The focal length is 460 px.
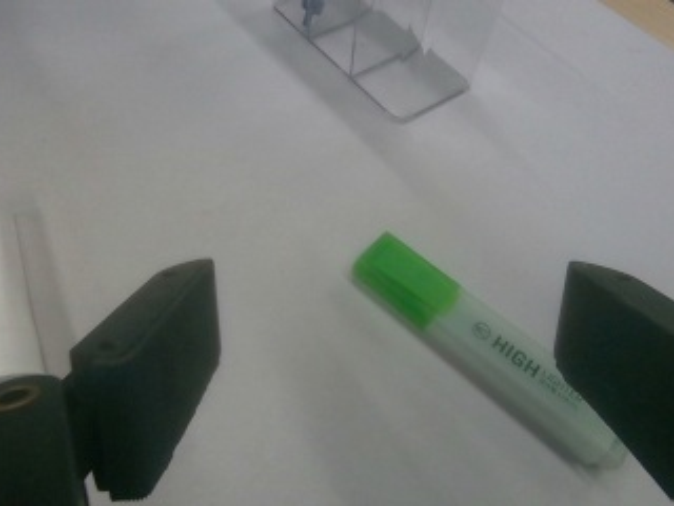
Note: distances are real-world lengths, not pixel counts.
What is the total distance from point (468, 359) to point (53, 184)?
19.8 centimetres

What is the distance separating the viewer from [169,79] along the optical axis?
0.827 ft

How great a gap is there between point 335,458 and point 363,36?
196 millimetres

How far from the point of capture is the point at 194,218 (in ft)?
0.683

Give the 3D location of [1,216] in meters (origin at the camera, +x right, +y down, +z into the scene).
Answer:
(-0.134, -0.015, 0.184)

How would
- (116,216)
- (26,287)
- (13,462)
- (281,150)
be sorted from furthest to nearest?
(281,150) > (116,216) > (26,287) > (13,462)

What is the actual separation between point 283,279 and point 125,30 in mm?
190

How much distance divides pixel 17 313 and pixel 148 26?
0.192m

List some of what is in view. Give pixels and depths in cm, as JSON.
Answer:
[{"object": "white table", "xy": [163, 127], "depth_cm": 23.4}, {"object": "green highlighter", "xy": [472, 342], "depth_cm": 17.3}]

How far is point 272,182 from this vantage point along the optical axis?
22.1 centimetres

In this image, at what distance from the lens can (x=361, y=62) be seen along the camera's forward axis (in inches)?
9.59

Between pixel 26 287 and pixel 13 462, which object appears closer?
pixel 13 462

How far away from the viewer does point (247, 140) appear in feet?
0.767

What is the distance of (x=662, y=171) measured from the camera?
0.242 m

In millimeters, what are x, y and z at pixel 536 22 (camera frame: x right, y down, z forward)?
(134, -155, 303)

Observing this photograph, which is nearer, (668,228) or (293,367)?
(293,367)

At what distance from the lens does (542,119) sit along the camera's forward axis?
0.840 feet

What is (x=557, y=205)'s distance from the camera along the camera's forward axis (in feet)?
0.740
